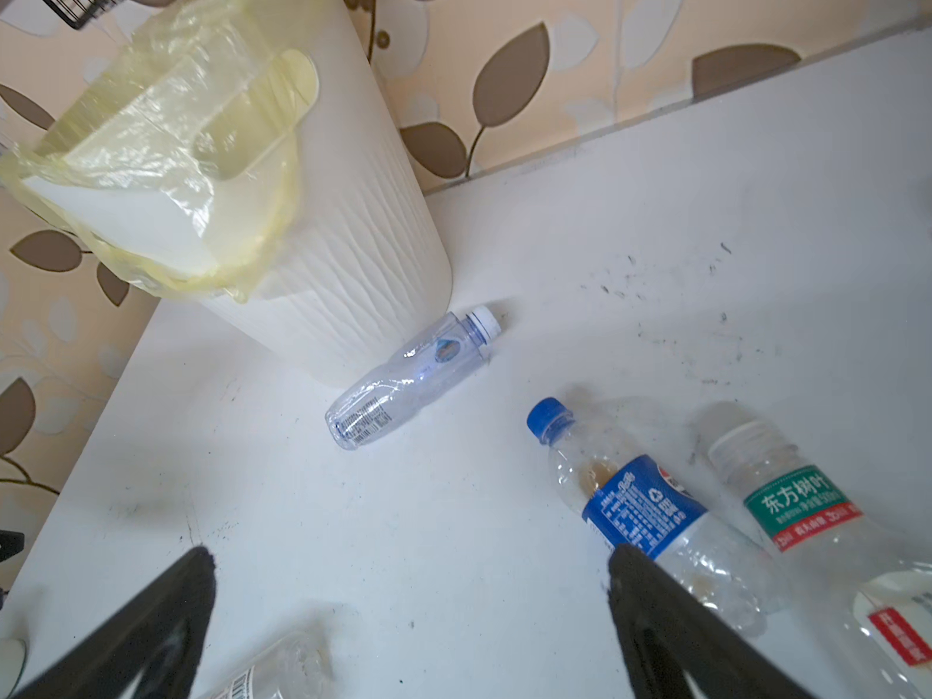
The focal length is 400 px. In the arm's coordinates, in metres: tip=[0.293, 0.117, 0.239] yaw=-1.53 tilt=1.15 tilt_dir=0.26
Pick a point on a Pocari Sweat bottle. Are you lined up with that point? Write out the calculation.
Pocari Sweat bottle: at (435, 361)
Going straight down, the gripper lands at: (564, 630)
Offset right in the image ≈ -0.061 m
Offset up in the image ≈ 0.189 m
Image right, in the arm's axes = (cos(yaw), sin(yaw)) = (cos(-1.53), sin(-1.53)) = (0.041, -0.999)
Image up, in the arm's axes = (-sin(yaw), cos(yaw)) = (0.999, 0.041)
Move = offset right × image right + offset up × image up = -0.061 × (0.041, -0.999) + 0.189 × (0.999, 0.041) = (0.186, 0.069) m
Goal = tip + move = (0.293, 0.117) + (0.186, 0.069) = (0.479, 0.186) m
Length of the move = √(0.186² + 0.069²) = 0.198 m
Lined up (within 0.02 m)? 0.198 ≥ 0.02, so no
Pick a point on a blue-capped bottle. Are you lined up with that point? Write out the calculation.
Blue-capped bottle: at (620, 492)
Going straight down, the gripper lands at: (564, 630)
Offset right in the image ≈ 0.055 m
Offset up in the image ≈ 0.060 m
Image right, in the arm's axes = (cos(yaw), sin(yaw)) = (cos(-1.53), sin(-1.53)) = (0.041, -0.999)
Image up, in the arm's axes = (-sin(yaw), cos(yaw)) = (0.999, 0.041)
Move = offset right × image right + offset up × image up = 0.055 × (0.041, -0.999) + 0.060 × (0.999, 0.041) = (0.062, -0.052) m
Goal = tip + move = (0.293, 0.117) + (0.062, -0.052) = (0.355, 0.065) m
Length of the move = √(0.062² + (-0.052)²) = 0.081 m
Lined up (within 0.02 m)? 0.081 ≥ 0.02, so no
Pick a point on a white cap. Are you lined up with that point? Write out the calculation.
White cap: at (483, 317)
Going straight down, the gripper lands at: (564, 630)
Offset right in the image ≈ -0.014 m
Offset up in the image ≈ 0.220 m
Image right, in the arm's axes = (cos(yaw), sin(yaw)) = (cos(-1.53), sin(-1.53)) = (0.041, -0.999)
Image up, in the arm's axes = (-sin(yaw), cos(yaw)) = (0.999, 0.041)
Move = offset right × image right + offset up × image up = -0.014 × (0.041, -0.999) + 0.220 × (0.999, 0.041) = (0.219, 0.023) m
Goal = tip + move = (0.293, 0.117) + (0.219, 0.023) = (0.512, 0.140) m
Length of the move = √(0.219² + 0.023²) = 0.220 m
Lined up (within 0.02 m)? 0.220 ≥ 0.02, so no
